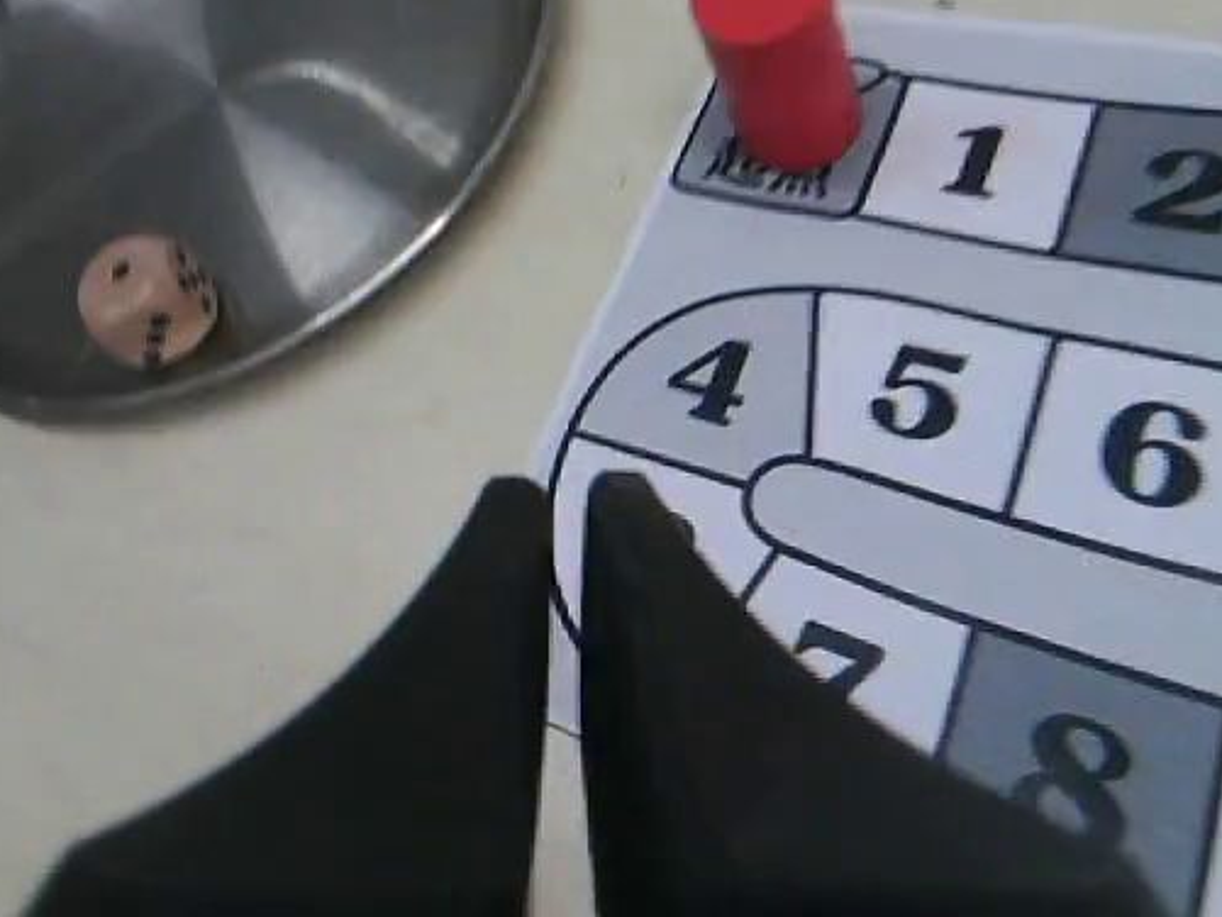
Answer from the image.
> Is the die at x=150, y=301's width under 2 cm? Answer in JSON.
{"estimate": false}
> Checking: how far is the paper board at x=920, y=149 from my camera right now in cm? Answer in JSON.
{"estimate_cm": 32.5}
